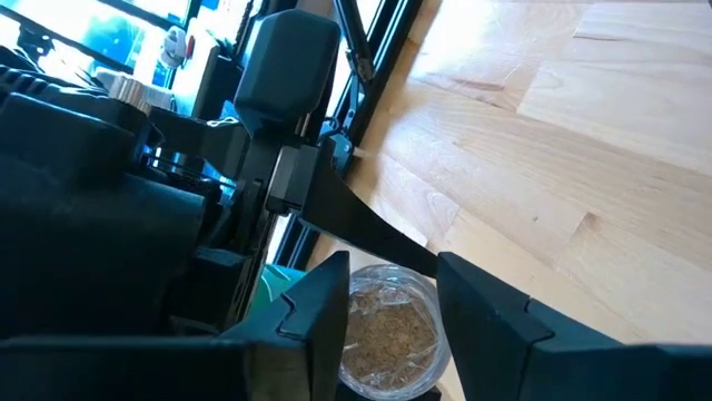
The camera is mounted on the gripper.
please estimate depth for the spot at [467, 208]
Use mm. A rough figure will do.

approximately 333 millimeters

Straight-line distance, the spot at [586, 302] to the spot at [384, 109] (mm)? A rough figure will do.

approximately 322 millimeters

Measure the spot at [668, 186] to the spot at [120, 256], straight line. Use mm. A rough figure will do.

approximately 276 millimeters

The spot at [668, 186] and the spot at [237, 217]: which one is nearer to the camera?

the spot at [237, 217]

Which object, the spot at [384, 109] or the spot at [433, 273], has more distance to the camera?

the spot at [384, 109]

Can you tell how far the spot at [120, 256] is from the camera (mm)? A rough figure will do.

approximately 59 millimeters

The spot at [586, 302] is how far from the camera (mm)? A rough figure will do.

approximately 238 millimeters

